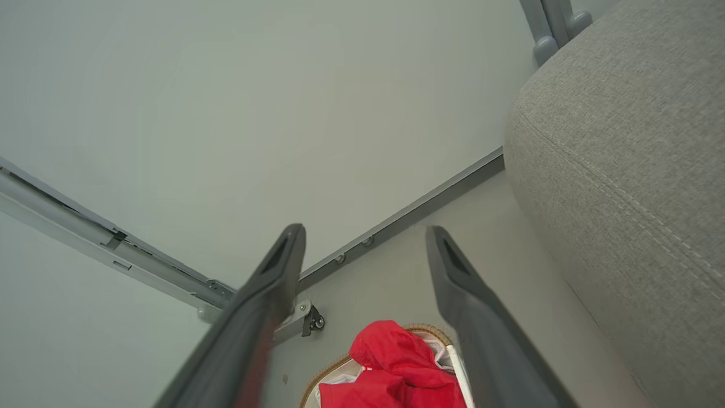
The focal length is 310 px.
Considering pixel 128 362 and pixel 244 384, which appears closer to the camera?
pixel 244 384

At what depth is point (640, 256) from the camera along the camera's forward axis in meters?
0.189

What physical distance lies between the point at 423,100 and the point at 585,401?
535 mm

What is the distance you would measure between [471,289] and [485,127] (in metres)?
0.633

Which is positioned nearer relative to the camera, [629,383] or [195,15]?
[629,383]

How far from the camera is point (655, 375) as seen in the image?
8.17 inches

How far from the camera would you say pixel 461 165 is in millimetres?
689

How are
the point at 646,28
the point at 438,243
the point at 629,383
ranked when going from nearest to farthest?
the point at 438,243 → the point at 646,28 → the point at 629,383

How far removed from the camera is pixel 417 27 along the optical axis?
1.699ft

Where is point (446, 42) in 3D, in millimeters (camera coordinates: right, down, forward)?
(148, -285, 536)

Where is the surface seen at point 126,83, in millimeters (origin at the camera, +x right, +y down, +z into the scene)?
(-418, -214, 514)

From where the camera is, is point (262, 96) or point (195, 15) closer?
point (195, 15)

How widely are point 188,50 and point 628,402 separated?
0.815 meters

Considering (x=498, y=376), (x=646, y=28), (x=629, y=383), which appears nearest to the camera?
(x=498, y=376)

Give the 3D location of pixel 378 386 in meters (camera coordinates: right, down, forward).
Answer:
(0.021, 0.235, 0.383)

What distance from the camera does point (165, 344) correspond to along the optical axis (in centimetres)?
61.9

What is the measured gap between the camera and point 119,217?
68.3 cm

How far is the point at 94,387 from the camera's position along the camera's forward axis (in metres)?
0.484

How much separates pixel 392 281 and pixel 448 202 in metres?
0.247

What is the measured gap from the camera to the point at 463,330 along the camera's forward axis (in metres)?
0.077

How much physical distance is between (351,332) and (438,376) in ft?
1.141

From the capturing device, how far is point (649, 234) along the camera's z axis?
0.185m

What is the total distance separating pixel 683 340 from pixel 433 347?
0.308 meters
